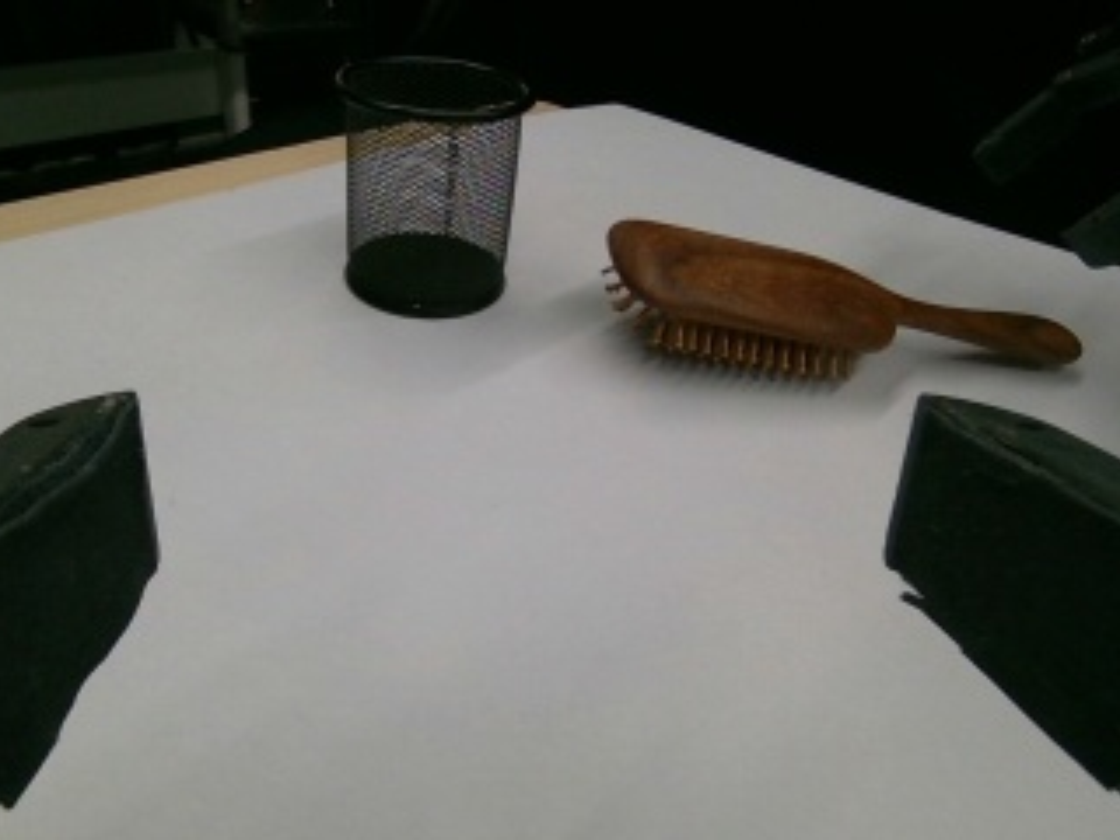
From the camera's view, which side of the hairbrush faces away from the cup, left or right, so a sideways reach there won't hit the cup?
right

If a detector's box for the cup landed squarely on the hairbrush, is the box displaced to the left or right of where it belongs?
right

